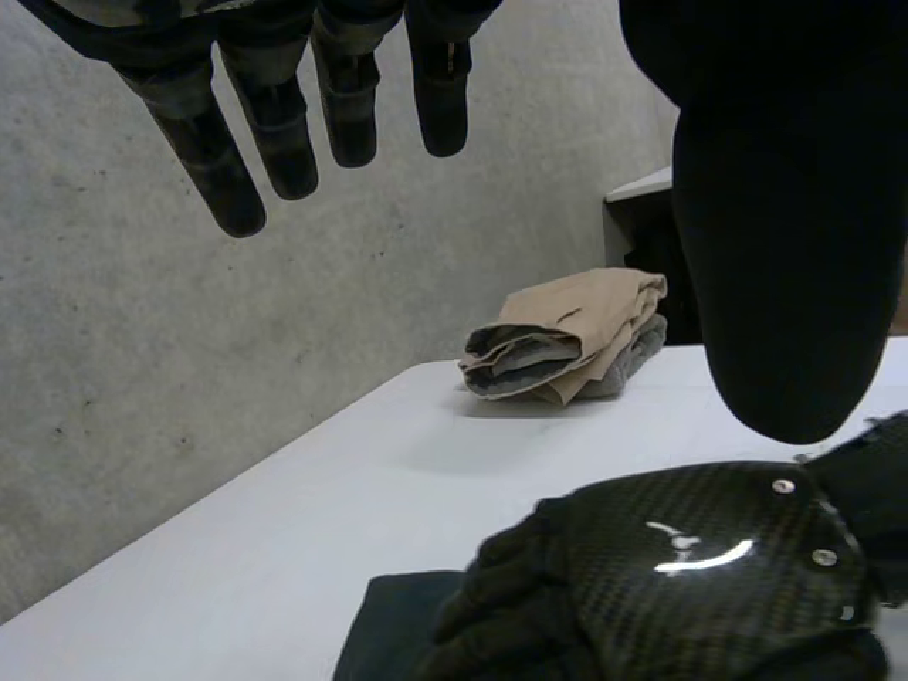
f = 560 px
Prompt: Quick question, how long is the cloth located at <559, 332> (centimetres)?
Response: 23.8 cm

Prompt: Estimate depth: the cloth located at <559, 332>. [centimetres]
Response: 57.6 cm

